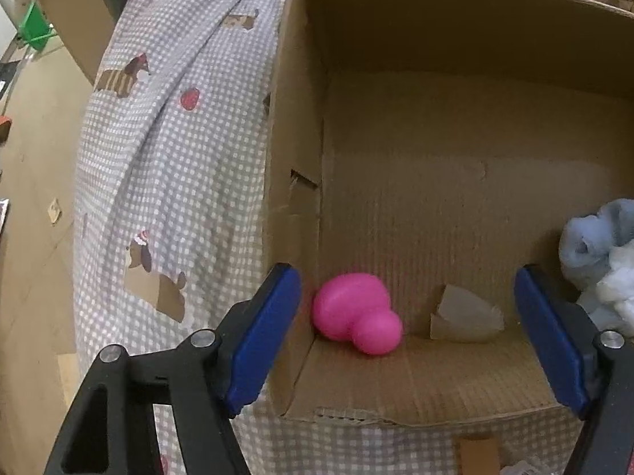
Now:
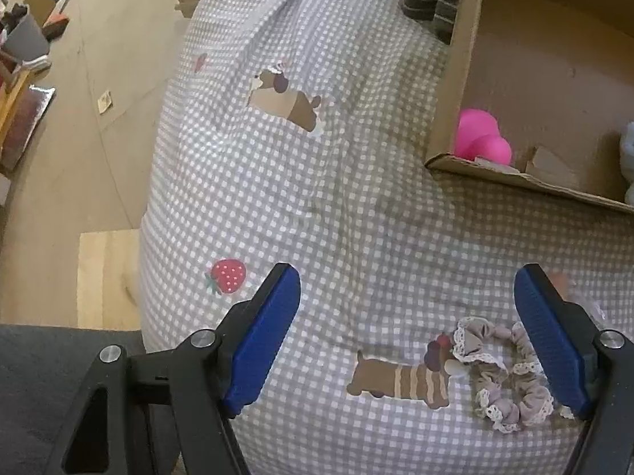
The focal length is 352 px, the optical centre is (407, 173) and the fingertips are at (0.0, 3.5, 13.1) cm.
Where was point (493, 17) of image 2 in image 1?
[359, 124]
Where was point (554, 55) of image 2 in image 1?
[453, 153]
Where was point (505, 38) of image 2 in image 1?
[381, 150]
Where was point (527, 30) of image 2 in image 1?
[410, 129]
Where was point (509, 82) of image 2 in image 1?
[394, 212]
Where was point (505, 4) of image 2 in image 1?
[373, 101]
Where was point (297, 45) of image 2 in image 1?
[154, 207]
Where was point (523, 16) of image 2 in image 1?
[402, 110]
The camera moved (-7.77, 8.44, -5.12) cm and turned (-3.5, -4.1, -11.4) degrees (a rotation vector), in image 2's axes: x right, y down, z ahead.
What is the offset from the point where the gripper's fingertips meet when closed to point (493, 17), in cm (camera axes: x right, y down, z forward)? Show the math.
Same point in image 1: (359, 124)
Lens distortion: too large to triangulate
Estimated depth ≈ 27.6 cm
Right of the camera ≈ 7.5 cm
Down from the camera ≈ -13.5 cm
From the fingertips = (right, down, depth) - fingertips = (7.5, -13.5, 27.6) - (0.0, 3.5, 13.1) = (7.5, -17.0, 14.5) cm
Would the fingertips close on that exact spot? no
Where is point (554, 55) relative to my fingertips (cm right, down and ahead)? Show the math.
Same point in image 1: (453, 153)
Lens distortion: too large to triangulate
Estimated depth ≈ 27.6 cm
Right of the camera ≈ 12.9 cm
Down from the camera ≈ -10.3 cm
From the fingertips = (right, down, depth) - fingertips = (12.9, -10.3, 27.6) - (0.0, 3.5, 13.1) = (12.9, -13.8, 14.5) cm
Would the fingertips close on that exact spot? no
